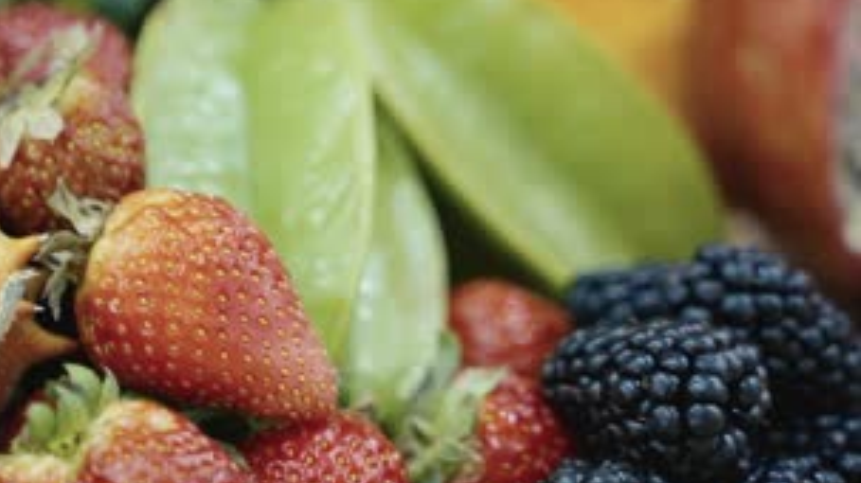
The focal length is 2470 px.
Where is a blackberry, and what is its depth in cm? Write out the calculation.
Pixel: (663, 399)
Edges: (544, 365), (762, 424)
Apparent size = √((762 - 544)² + (424 - 365)²) = 226 px
Actual size ≈ 3.2 cm
Depth = focal length · actual size / apparent size = 2470 · 3.2 / 226 = 35.0 cm
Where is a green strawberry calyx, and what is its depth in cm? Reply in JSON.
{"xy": [441, 427], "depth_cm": 36.9}
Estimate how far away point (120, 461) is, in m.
0.321
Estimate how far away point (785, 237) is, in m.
0.486
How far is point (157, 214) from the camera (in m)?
0.342
